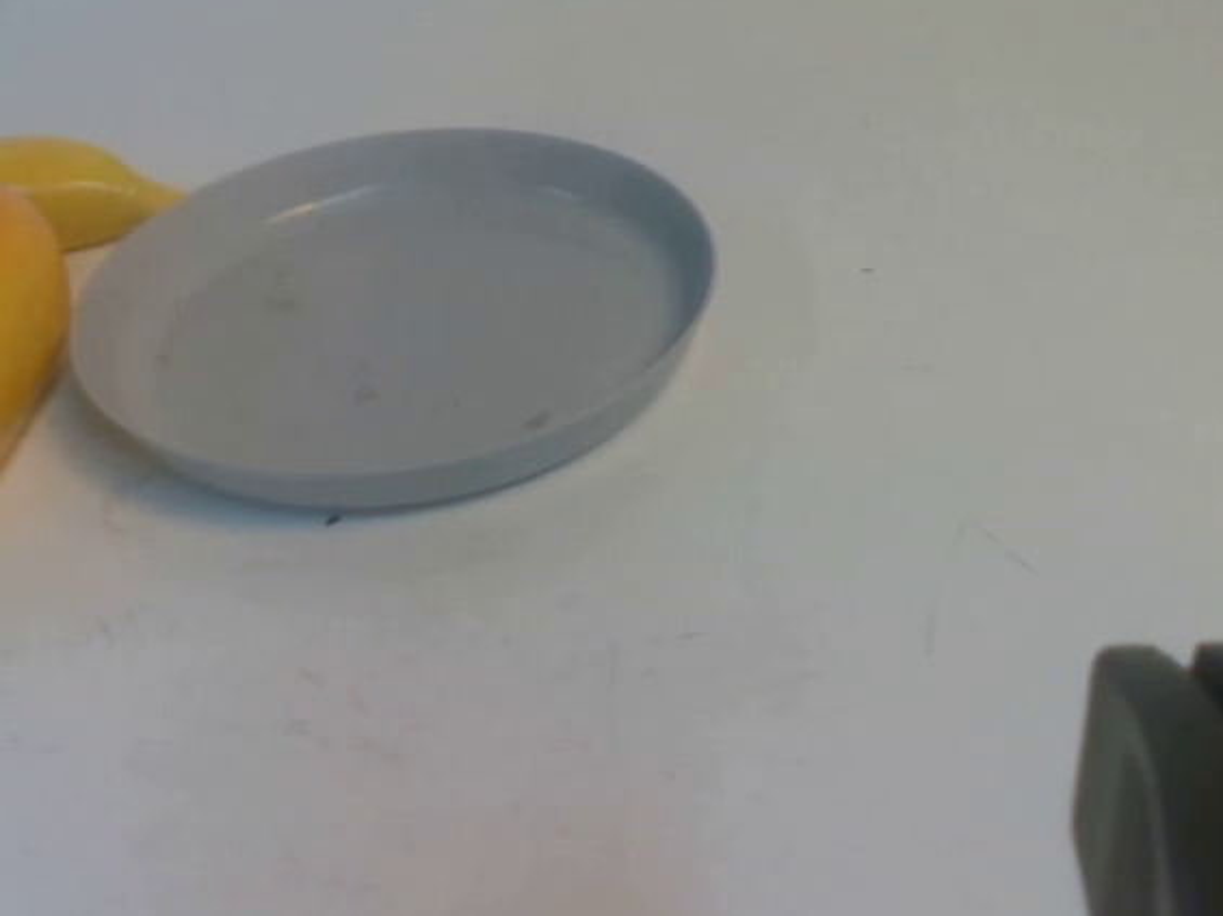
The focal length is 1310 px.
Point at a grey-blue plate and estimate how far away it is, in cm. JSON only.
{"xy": [392, 315], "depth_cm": 41.9}
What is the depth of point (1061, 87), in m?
0.55
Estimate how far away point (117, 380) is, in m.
0.39
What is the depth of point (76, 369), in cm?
37.7
